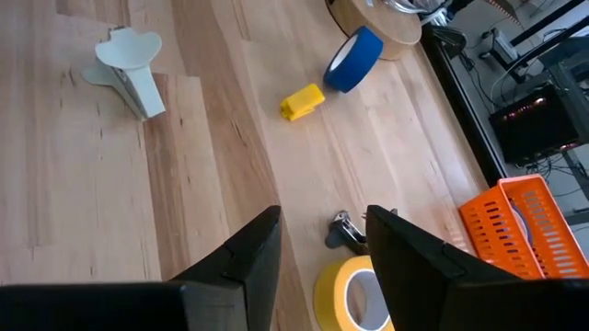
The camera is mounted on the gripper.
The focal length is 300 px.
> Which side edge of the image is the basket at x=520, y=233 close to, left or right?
right
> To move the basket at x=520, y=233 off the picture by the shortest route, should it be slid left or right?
right
